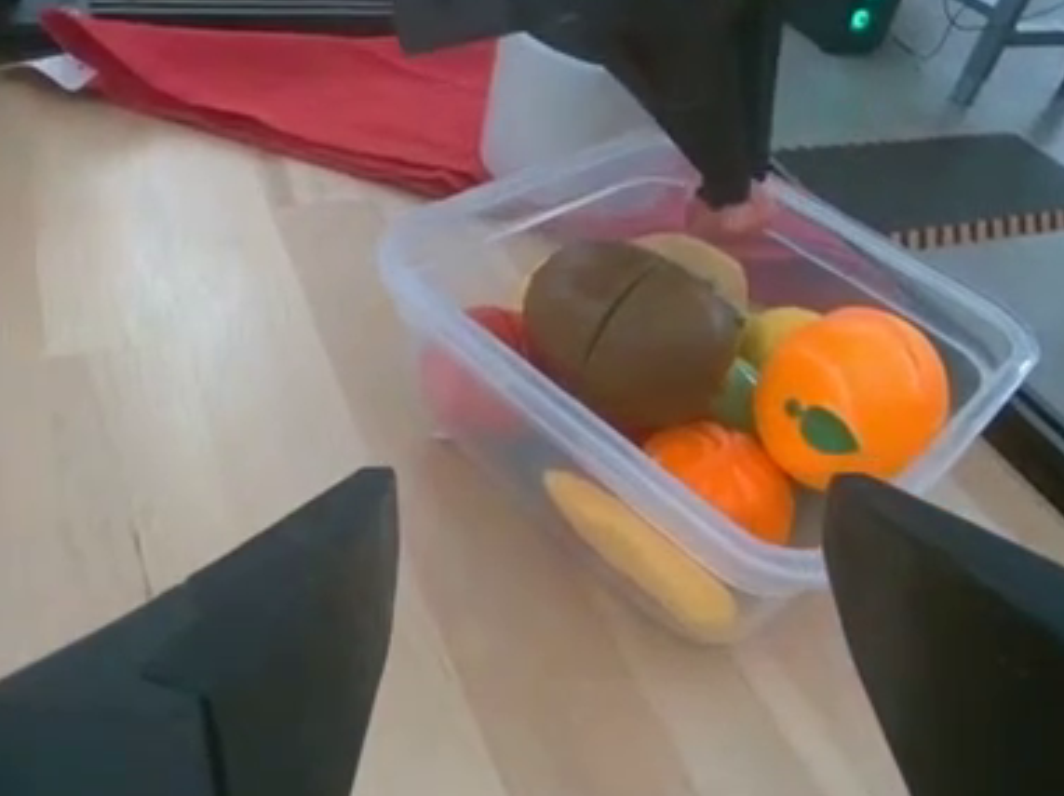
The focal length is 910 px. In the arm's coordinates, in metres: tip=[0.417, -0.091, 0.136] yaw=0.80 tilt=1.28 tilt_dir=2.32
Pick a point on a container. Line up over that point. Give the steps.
Container: pixel (886, 263)
Going straight down, the gripper lands: below the picture
Offset right in the picture ≈ 0.137 m
Offset up in the picture ≈ 0.212 m
Picture right, in the arm's axes = (cos(yaw), sin(yaw)) = (cos(0.80), sin(0.80)) = (0.697, 0.717)
Picture up, in the arm's axes = (-sin(yaw), cos(yaw)) = (-0.717, 0.697)
Move = offset right × picture right + offset up × picture up = 0.137 × (0.697, 0.717) + 0.212 × (-0.717, 0.697) = (-0.057, 0.246) m
New position = tip + move = (0.417, -0.091) + (-0.057, 0.246) = (0.360, 0.155) m
Distance to move = √((-0.057)² + 0.246²) = 0.253 m
Lined up before the move (within 0.02 m)? 0.253 ≥ 0.02, so no
